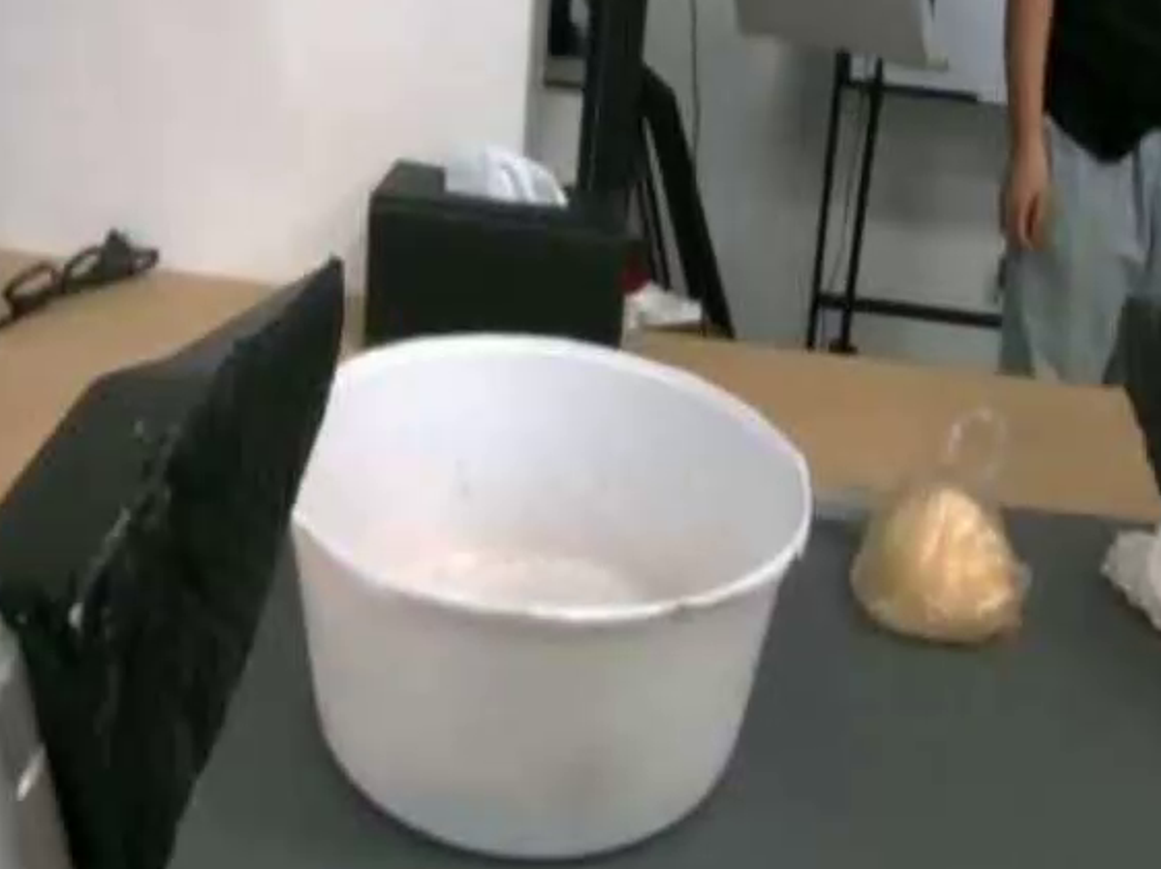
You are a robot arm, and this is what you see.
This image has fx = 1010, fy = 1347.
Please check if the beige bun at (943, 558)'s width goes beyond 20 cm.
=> Nope.
